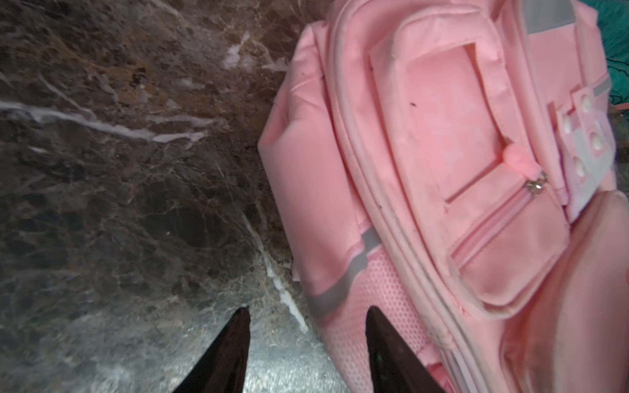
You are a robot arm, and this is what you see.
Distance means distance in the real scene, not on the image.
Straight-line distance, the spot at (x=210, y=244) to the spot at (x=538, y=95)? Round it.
Roughly 23 centimeters

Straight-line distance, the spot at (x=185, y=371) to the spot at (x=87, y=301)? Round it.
Roughly 6 centimeters

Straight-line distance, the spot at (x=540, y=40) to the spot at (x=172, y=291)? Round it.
Roughly 30 centimeters

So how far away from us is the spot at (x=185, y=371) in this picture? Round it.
Roughly 12 centimeters

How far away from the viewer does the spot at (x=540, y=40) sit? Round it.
Roughly 17 centimeters

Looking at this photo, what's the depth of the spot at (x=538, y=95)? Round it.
Roughly 15 centimeters

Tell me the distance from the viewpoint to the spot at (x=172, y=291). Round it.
Roughly 12 centimeters

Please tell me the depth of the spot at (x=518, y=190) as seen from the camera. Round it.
Roughly 14 centimeters

